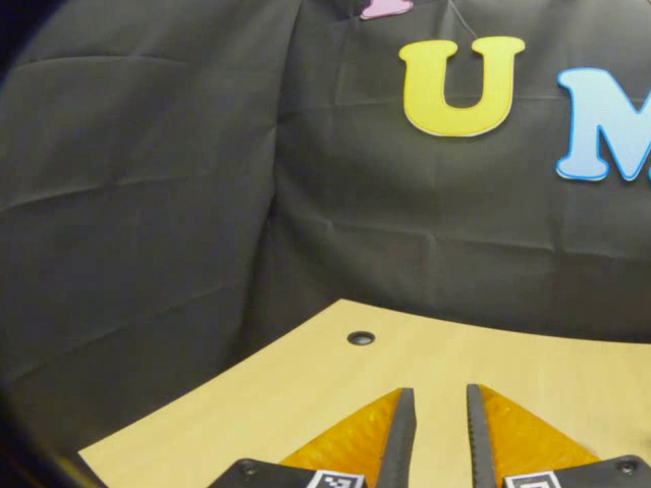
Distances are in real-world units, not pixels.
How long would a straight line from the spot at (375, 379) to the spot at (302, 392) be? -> About 0.137 m.
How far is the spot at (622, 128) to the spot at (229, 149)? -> About 1.215 m.
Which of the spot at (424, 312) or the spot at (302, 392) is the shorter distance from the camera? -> The spot at (302, 392).
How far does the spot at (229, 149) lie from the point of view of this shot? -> About 1.098 m.
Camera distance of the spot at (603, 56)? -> About 0.491 m.
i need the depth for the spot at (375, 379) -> About 0.542 m.
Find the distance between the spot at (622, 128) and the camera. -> About 0.504 m.
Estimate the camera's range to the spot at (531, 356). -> About 0.527 m.
